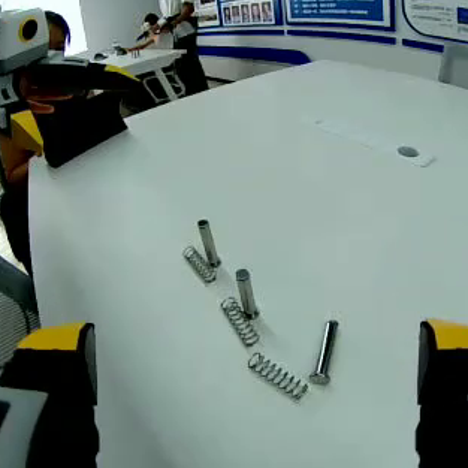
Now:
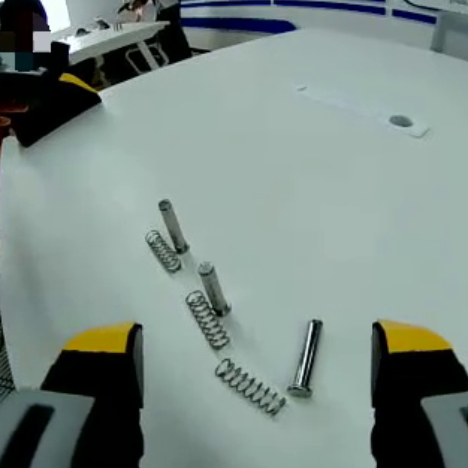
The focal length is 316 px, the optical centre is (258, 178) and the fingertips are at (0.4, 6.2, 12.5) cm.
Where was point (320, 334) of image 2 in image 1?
[336, 332]
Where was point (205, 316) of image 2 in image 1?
[238, 318]
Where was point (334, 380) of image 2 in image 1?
[347, 369]
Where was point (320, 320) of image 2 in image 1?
[336, 321]
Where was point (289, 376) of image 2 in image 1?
[310, 366]
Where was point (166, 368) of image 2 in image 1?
[203, 362]
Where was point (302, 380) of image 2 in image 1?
[321, 369]
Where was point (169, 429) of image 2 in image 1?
[206, 414]
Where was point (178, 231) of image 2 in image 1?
[213, 247]
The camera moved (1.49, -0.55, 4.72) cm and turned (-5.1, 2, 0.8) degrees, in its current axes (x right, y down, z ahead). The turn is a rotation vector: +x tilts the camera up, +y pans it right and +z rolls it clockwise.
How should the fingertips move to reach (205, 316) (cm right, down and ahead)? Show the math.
In image 1: (238, 318)
Lens distortion: noticeable, but triangulation still works here
With the camera's turn undone = (238, 318) rotated by (5.1, -2, -0.8) degrees = (229, 286)
Disparity in y = 286 - 316 = -30 px
Pixels from centre = 286 - 178 = 108 px
Depth = (focal length * move down - pixels from centre * move ahead) / disparity = (316 * (-0.55) - 108 * 4.72) / (-30) = (-173.8 - 509.76) / (-30) = -683.56 / (-30) = 22.8 cm
Right of the camera ~ -4.1 cm
Down from the camera ~ 10.7 cm
From the fingertips = (right, down, depth) - fingertips = (-4.1, 10.7, 22.8) - (0.4, 6.2, 12.5) = (-4.5, 4.5, 10.3) cm
Is that point where the fingertips would close? no
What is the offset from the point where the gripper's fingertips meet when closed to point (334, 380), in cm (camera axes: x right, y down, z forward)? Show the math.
In image 1: (347, 369)
Lens distortion: noticeable, but triangulation still works here
With the camera's turn undone = (347, 369) rotated by (5.1, -2, -0.8) degrees = (334, 330)
Disparity in y = 330 - 380 = -50 px
Pixels from centre = 330 - 178 = 152 px
Depth = (focal length * move down - pixels from centre * move ahead) / disparity = (316 * (-0.55) - 152 * 4.72) / (-50) = (-173.8 - 717.44) / (-50) = -891.24 / (-50) = 17.8 cm
Right of the camera ~ 5.1 cm
Down from the camera ~ 13.7 cm
From the fingertips = (right, down, depth) - fingertips = (5.1, 13.7, 17.8) - (0.4, 6.2, 12.5) = (4.7, 7.5, 5.3) cm
Is that point where the fingertips would close? no
